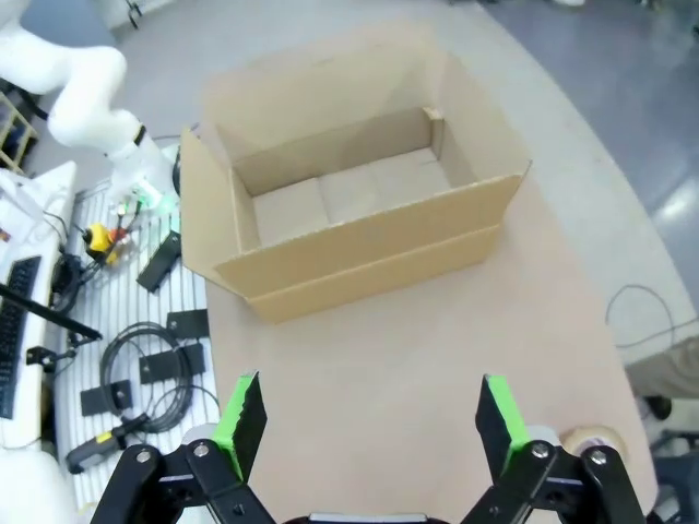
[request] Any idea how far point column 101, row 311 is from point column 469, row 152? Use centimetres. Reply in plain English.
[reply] About 86.3 cm apart.
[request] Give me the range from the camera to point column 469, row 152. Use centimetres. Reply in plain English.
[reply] That's 54.2 cm.
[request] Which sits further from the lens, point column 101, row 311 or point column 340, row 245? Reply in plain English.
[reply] Point column 101, row 311 is the more distant one.
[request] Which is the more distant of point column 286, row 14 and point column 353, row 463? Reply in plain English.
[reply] Probably point column 286, row 14.
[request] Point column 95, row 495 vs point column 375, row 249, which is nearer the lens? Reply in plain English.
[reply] Pretty sure it's point column 375, row 249.
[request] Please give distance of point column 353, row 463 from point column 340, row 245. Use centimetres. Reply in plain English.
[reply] Around 29.6 cm.
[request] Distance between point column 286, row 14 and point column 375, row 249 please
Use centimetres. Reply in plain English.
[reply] Around 287.7 cm.
